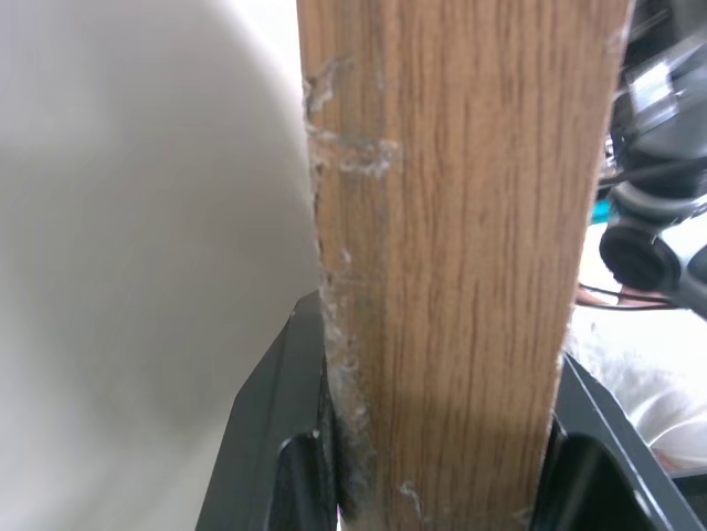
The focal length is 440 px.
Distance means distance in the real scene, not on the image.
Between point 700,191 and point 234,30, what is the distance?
300 millimetres

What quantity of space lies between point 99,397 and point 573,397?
0.094 metres

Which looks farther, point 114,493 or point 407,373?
point 114,493

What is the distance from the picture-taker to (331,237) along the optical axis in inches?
2.20

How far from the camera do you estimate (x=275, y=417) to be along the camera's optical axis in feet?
0.203

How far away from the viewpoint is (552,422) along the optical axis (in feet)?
0.201

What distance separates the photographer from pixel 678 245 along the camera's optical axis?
30.9cm

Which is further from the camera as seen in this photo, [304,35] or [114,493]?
[114,493]

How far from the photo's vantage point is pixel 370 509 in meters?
0.066

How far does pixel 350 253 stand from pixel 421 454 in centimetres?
3.0

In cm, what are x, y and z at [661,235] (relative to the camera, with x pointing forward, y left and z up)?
(31.3, -22.4, 2.3)

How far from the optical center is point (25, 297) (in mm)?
87

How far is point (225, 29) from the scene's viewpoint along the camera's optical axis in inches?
5.30

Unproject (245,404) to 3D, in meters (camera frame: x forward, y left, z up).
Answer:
(0.065, 0.016, -0.021)

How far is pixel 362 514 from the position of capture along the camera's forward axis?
0.066 metres

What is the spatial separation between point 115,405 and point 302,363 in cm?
5.5

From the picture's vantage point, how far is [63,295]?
92mm

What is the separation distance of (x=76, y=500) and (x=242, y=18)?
0.463 ft

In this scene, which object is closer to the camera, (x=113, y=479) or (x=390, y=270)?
(x=390, y=270)

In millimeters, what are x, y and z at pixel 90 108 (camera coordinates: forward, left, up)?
(100, 61, 37)
